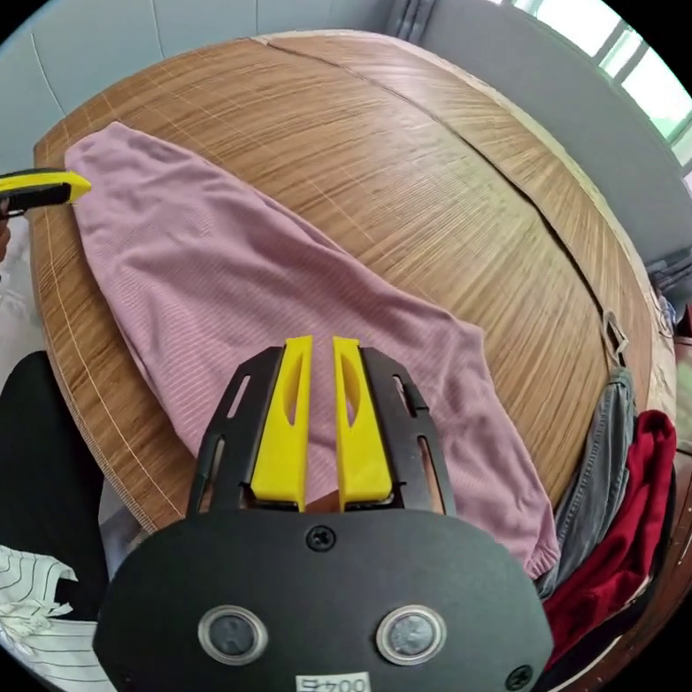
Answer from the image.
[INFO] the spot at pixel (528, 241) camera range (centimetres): 44.4
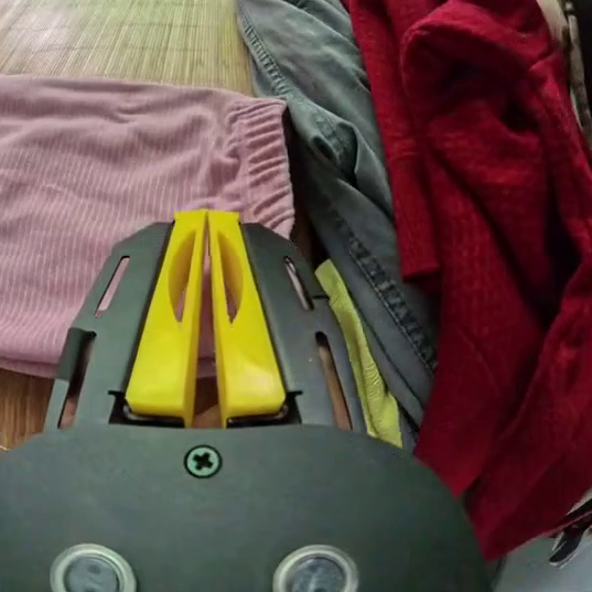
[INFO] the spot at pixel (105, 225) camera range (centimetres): 22.7
